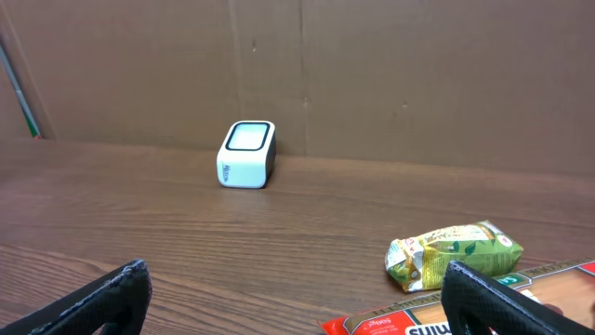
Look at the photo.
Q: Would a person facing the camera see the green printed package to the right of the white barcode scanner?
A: No
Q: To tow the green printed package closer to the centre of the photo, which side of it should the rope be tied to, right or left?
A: Left
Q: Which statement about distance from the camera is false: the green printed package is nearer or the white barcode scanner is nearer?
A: The white barcode scanner is nearer
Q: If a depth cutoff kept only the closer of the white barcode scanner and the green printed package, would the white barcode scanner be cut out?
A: Yes
